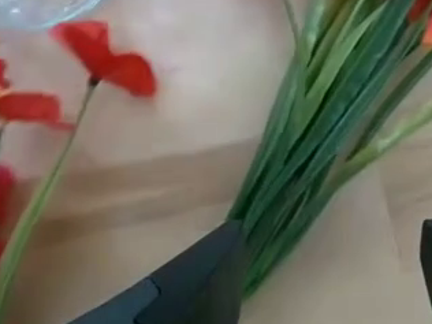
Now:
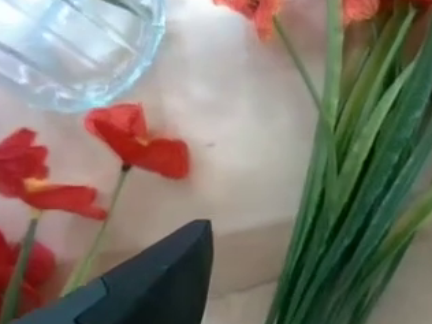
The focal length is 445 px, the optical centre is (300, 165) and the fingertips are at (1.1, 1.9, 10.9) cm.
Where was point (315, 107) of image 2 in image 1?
[293, 39]
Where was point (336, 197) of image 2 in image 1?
[299, 121]
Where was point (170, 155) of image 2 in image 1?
[138, 73]
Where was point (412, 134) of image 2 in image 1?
[372, 71]
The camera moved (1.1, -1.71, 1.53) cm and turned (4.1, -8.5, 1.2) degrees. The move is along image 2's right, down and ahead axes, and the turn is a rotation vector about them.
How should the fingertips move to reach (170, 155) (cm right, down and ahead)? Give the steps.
In image 1: (138, 73)
Lens distortion: small
Corrected for the turn = (138, 73) rotated by (-4.1, 8.5, -1.2) degrees = (209, 111)
Disparity in y = 111 − 155 = -44 px
Pixels from centre = 111 − 165 = -54 px
Depth = (focal length × move down − pixels from centre × move ahead) ÷ disparity = (445 × (-1.71) − (-54) × 1.53) ÷ (-44) = (-760.95 − (-82.62)) ÷ (-44) = -678.33 ÷ (-44) = 15.4 cm
Right of the camera = (x − centre x) × depth ÷ focal length = (170 − 300) × 15.4 ÷ 445 = -4.5 cm
Down from the camera = (y − centre y) × depth ÷ focal length = (155 − 165) × 15.4 ÷ 445 = -0.3 cm
Offset = (right, down, depth) − fingertips = (-4.5, -0.3, 15.4) − (1.1, 1.9, 10.9) = (-5.6, -2.2, 4.5) cm
Would closing now pinch that exact spot? no
